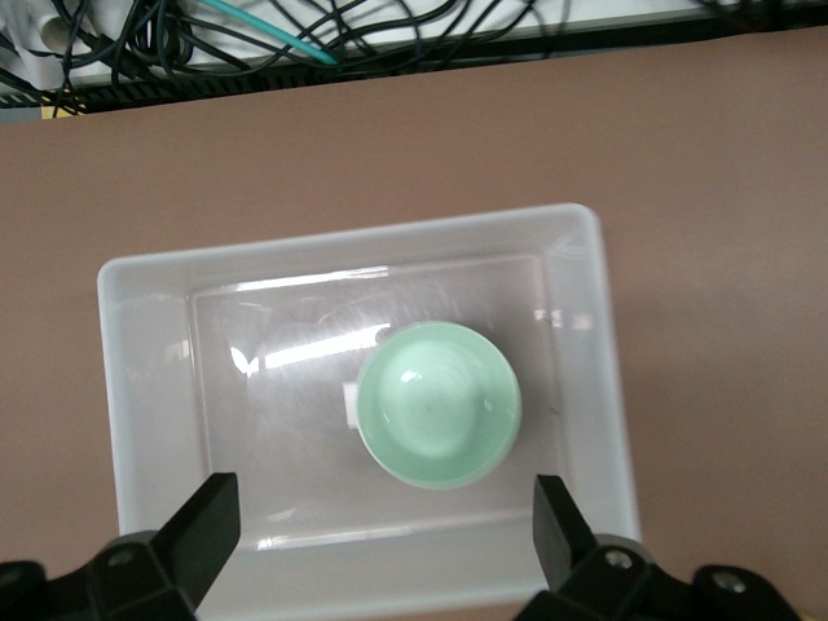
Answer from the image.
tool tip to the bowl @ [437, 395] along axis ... 9.7 inches
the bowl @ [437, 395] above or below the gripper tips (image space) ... above
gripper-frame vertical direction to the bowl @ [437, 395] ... down
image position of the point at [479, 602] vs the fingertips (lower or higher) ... lower
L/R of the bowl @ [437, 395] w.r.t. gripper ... right
